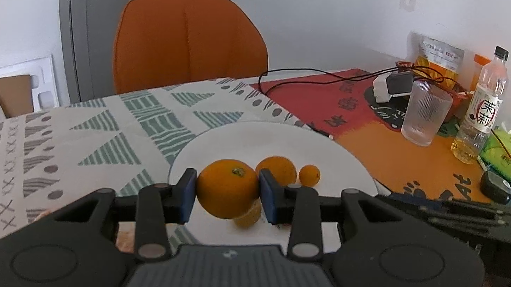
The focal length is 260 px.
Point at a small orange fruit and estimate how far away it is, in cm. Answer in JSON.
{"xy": [227, 186], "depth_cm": 12.8}
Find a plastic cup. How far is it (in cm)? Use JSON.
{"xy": [429, 103], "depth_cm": 34.8}
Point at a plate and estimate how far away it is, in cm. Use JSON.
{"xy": [246, 141], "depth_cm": 30.9}
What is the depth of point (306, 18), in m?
0.94
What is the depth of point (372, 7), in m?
0.69
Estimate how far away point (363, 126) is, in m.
0.43
